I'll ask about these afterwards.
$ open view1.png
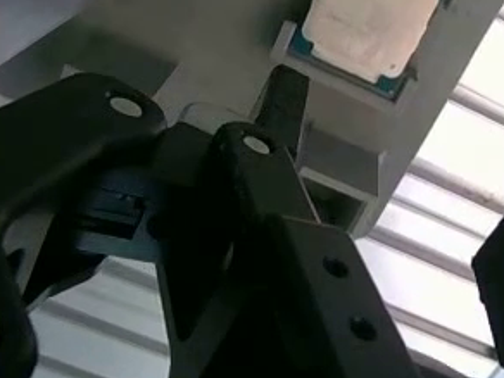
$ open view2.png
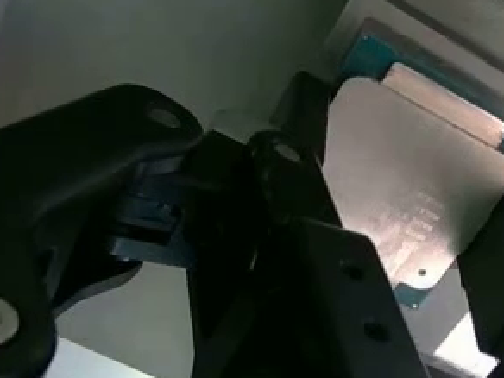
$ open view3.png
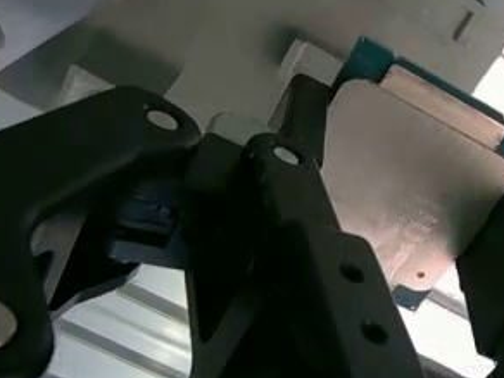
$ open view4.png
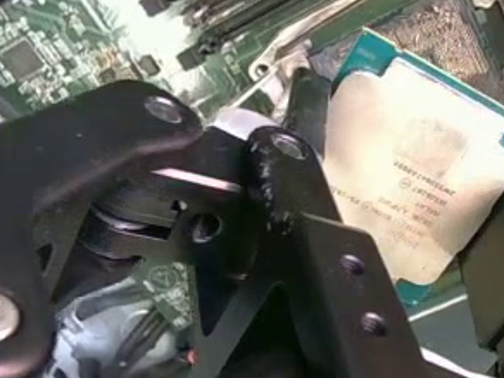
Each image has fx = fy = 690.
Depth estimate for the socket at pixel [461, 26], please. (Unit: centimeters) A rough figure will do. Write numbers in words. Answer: twenty-three centimetres
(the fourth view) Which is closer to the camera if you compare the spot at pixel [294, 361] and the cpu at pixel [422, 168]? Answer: the spot at pixel [294, 361]
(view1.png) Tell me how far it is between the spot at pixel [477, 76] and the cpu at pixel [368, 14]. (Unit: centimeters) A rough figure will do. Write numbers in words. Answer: six centimetres
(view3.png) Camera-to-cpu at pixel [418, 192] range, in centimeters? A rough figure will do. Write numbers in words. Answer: fourteen centimetres
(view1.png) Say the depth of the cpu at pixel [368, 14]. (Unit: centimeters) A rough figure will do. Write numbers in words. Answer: twenty-five centimetres
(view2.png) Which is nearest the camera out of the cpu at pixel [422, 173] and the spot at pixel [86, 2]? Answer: the cpu at pixel [422, 173]
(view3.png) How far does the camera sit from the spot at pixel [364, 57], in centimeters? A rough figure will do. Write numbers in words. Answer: thirteen centimetres
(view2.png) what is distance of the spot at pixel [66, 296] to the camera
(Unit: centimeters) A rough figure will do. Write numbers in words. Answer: ten centimetres
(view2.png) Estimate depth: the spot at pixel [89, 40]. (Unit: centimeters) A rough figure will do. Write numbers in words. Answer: seventeen centimetres
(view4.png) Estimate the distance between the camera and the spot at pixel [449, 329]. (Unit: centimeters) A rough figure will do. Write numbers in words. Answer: twenty-seven centimetres
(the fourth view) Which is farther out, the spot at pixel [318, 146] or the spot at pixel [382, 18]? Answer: the spot at pixel [382, 18]
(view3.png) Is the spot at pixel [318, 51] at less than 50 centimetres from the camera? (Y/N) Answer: Y
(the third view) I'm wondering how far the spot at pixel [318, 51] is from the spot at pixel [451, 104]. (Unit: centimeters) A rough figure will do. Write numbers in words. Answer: fourteen centimetres
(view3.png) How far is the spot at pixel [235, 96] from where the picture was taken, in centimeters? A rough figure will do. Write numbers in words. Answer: twenty-nine centimetres
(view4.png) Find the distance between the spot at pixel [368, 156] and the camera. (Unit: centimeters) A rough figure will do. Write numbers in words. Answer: fourteen centimetres
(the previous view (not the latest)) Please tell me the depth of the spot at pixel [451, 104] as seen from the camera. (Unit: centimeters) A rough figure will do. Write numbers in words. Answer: thirteen centimetres
